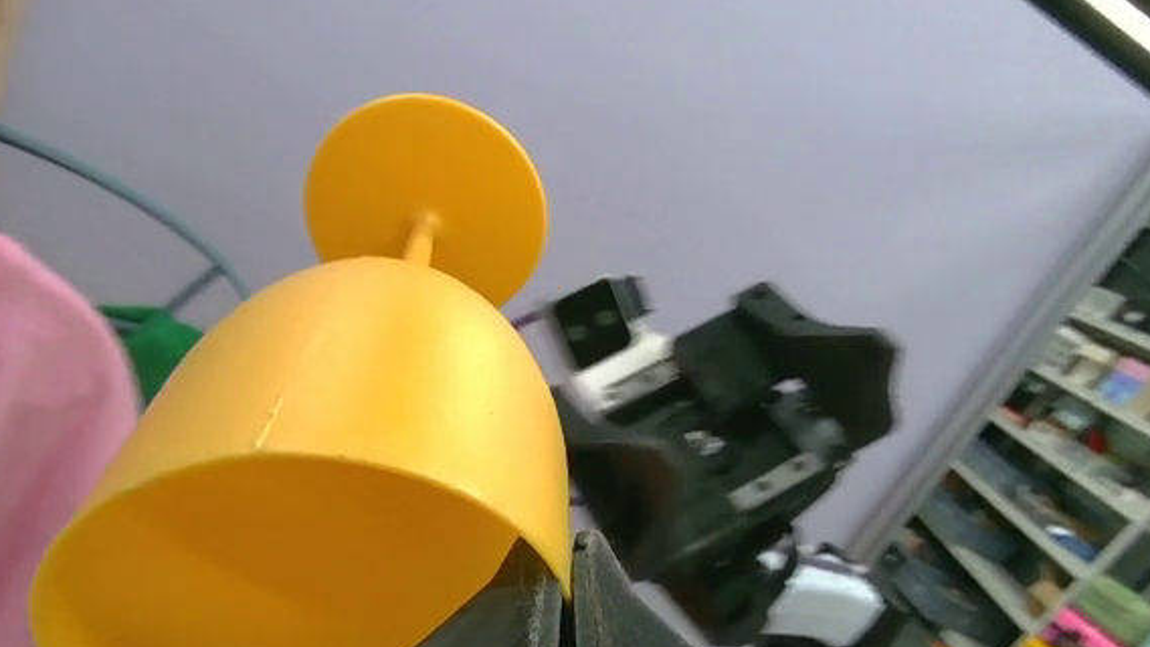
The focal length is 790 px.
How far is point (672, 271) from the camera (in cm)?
80.2
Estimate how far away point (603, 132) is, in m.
0.737
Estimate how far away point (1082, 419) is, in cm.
413.4
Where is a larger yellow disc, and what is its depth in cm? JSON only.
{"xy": [411, 158], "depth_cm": 23.3}
